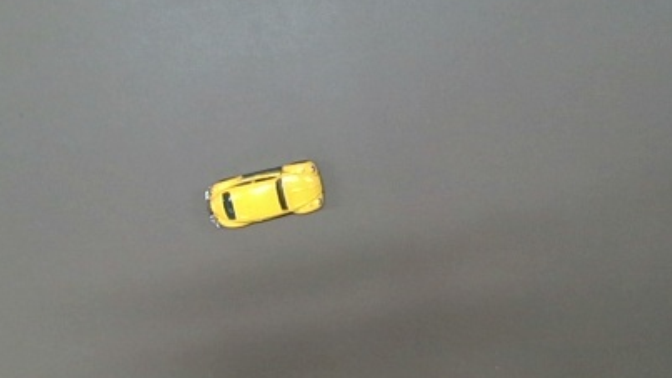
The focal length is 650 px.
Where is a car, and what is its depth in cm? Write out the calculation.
Pixel: (265, 192)
Endpoints: (208, 208), (322, 183)
Apparent size = √((322 - 208)² + (208 - 183)²) = 117 px
Real size ≈ 10.9 cm
Depth = focal length · real size / apparent size = 650 · 10.9 / 117 = 60.6 cm
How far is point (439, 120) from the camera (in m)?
0.609
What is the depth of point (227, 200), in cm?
59.8
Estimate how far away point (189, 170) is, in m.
0.622
